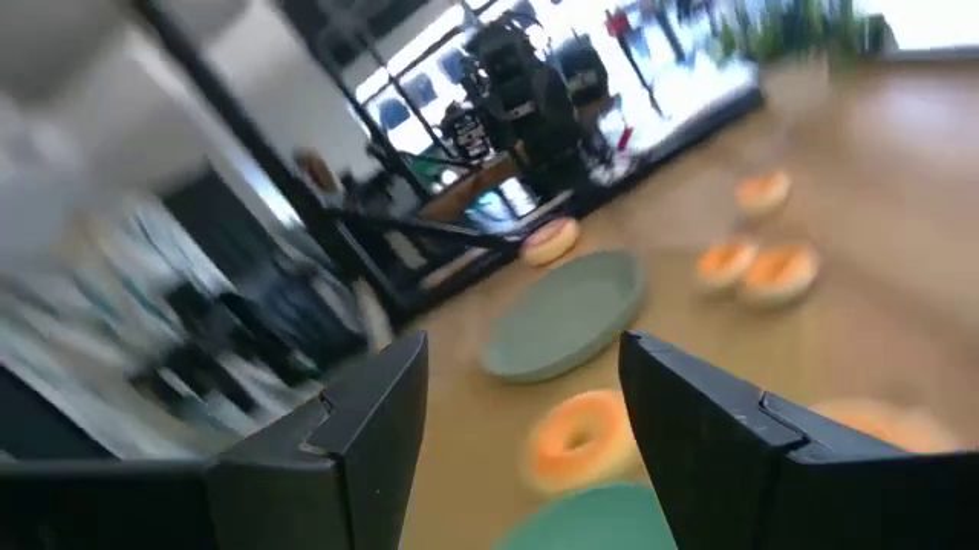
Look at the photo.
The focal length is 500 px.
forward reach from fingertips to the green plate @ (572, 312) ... 36 cm
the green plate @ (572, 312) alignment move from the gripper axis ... Right by 7 cm and down by 16 cm
